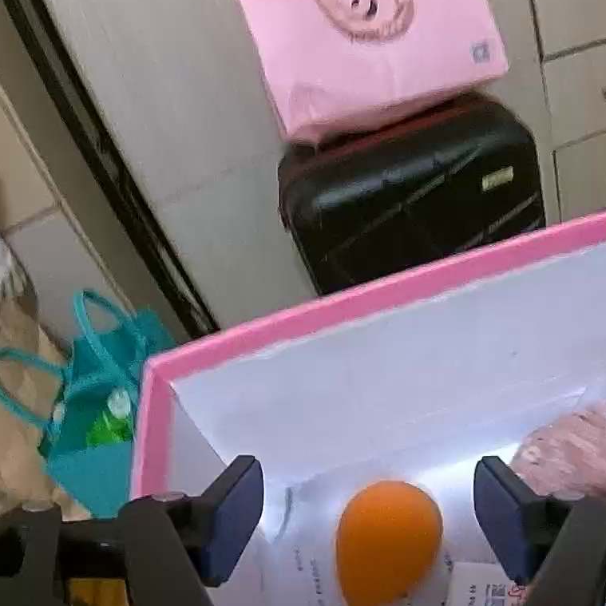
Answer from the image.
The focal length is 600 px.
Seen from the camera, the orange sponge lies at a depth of 22.1 cm.
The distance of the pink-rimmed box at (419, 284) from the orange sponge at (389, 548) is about 10.4 cm.
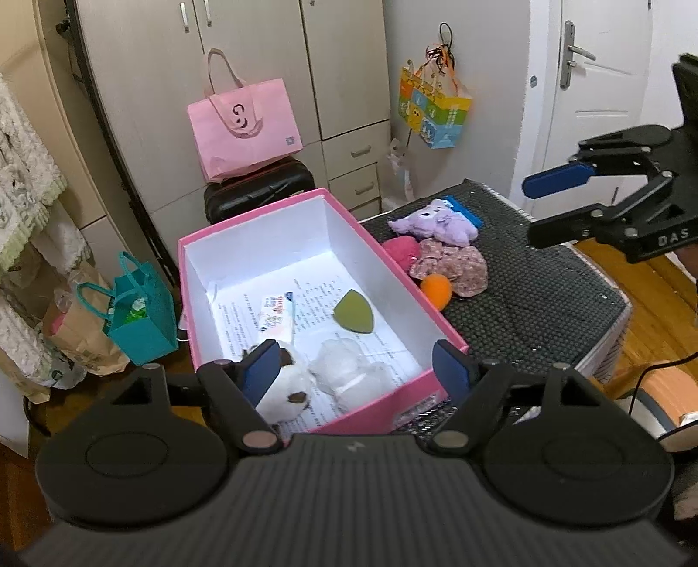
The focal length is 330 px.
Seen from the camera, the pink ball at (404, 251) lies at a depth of 42.9 cm.
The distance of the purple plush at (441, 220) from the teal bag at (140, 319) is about 84.8 cm.
